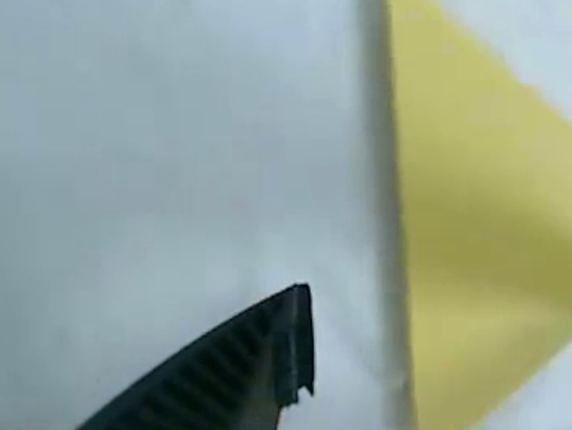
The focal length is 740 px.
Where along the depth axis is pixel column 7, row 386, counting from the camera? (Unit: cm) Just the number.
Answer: 17.0
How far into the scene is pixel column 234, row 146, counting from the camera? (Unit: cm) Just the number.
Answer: 14.0
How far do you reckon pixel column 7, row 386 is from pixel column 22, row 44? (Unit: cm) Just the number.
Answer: 7.6
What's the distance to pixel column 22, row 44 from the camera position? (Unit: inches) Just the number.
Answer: 5.5
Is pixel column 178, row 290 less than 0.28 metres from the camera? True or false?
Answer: True
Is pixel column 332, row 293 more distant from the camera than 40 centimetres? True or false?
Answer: False
